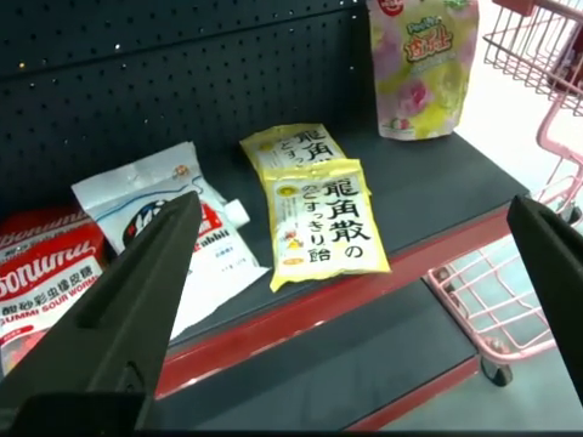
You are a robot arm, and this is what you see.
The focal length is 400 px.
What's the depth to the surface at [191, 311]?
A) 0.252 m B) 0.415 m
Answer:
B)
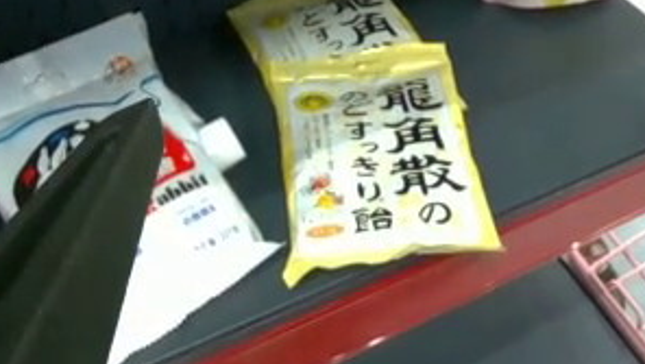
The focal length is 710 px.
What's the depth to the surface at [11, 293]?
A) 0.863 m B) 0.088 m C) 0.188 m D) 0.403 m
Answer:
B)
